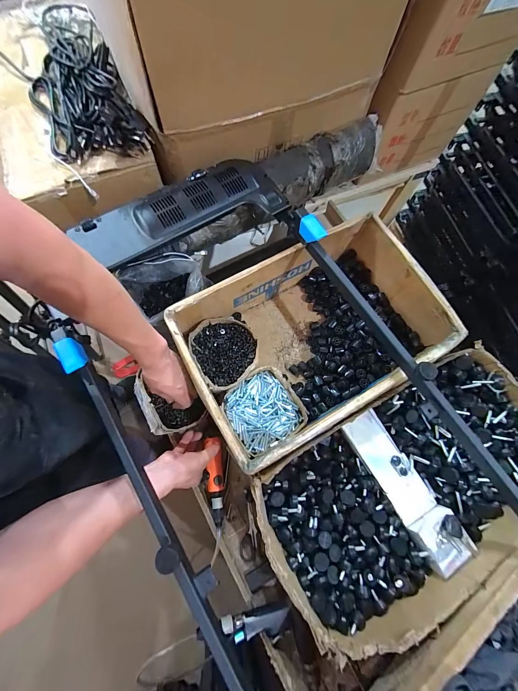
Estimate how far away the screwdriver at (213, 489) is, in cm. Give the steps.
Opposite edges: (213, 437), (216, 528)
True size across the view: about 20.4 cm
Apparent size = sqrt((216 - 213)^2 + (528 - 437)^2) = 91 px
Focal length: about 270 px
Distance from the camera = focal length * true size / apparent size = 270 * 20.4 / 91 = 60.5 cm
